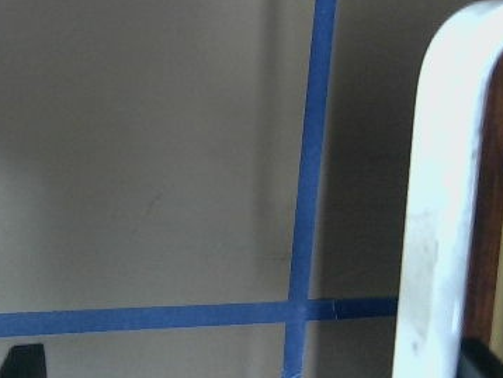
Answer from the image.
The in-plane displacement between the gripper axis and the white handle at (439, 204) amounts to 3.9cm to the right and 4.3cm up.
